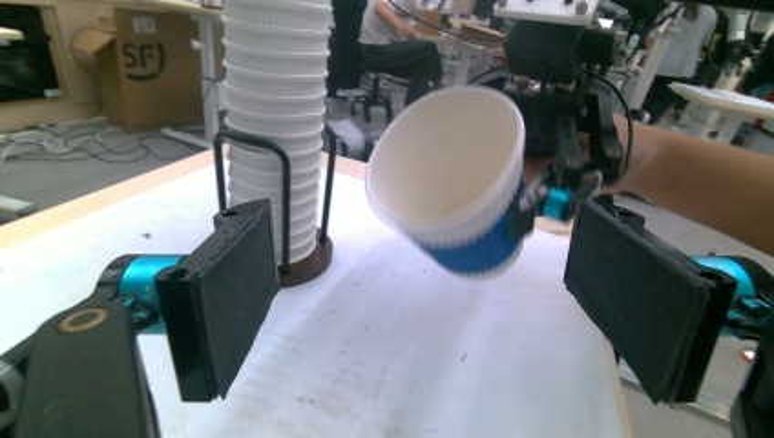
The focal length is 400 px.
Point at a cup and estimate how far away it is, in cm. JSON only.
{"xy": [448, 157], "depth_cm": 19.9}
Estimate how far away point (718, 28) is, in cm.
254.4
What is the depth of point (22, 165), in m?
1.74
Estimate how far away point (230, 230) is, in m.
0.08
